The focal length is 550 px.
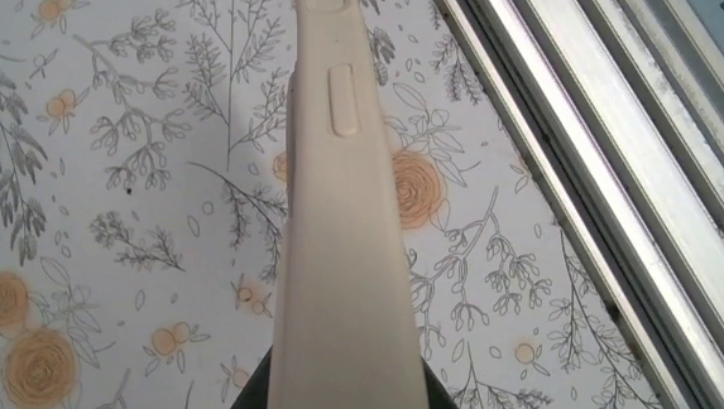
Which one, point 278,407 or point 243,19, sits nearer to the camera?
point 278,407

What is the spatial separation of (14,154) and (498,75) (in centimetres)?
26.0

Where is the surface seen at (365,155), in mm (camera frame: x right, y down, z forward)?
(0, -6, 70)

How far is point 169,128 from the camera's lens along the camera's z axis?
0.281m

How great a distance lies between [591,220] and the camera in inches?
10.83

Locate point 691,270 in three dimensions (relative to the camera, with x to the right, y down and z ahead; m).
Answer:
(0.156, 0.031, 0.269)

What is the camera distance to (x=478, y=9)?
287 millimetres

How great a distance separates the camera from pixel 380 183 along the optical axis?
0.224 feet

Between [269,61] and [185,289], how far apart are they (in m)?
0.126

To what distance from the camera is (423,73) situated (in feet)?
0.927

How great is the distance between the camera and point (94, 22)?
288 millimetres

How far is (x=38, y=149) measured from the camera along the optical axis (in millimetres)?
281

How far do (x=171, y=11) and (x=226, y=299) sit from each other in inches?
6.22

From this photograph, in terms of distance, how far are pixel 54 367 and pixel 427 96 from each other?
23.3 centimetres

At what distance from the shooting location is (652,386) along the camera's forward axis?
266 mm

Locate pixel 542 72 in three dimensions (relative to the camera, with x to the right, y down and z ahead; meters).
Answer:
(0.092, -0.068, 0.279)

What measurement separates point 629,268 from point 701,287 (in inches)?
1.28

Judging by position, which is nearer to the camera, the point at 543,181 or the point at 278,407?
the point at 278,407

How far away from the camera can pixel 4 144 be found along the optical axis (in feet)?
0.924

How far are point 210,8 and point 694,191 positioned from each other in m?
0.265

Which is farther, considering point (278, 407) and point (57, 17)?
point (57, 17)
